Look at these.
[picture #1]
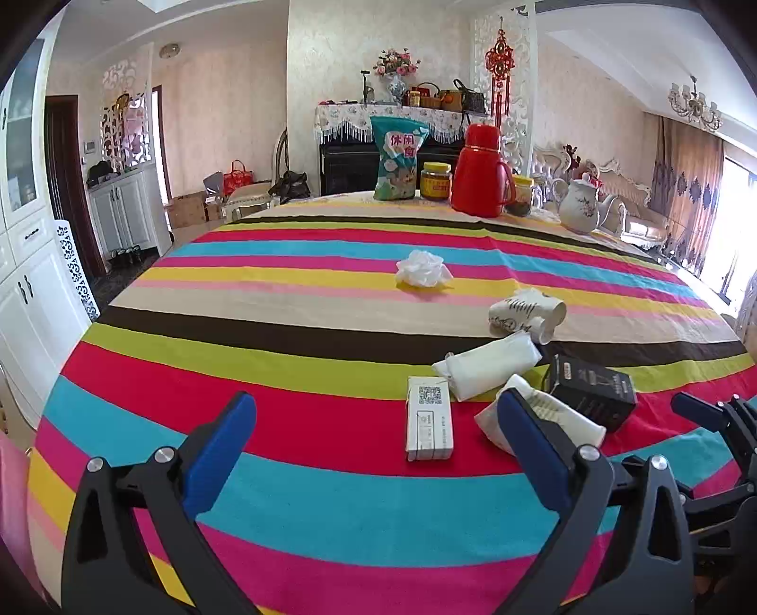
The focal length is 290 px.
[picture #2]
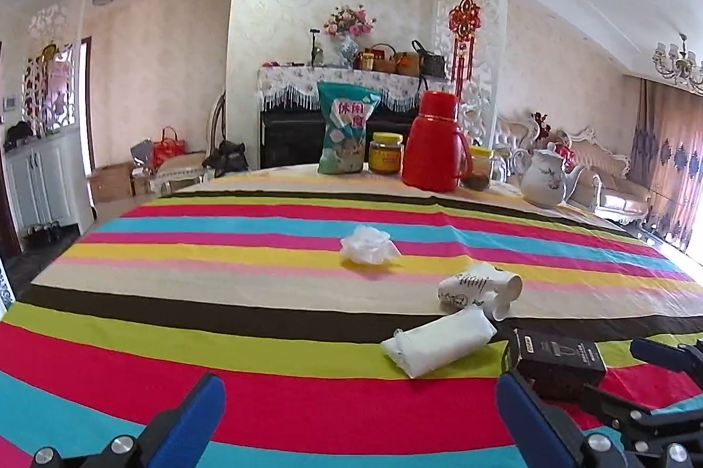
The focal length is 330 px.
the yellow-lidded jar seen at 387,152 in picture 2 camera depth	76 cm
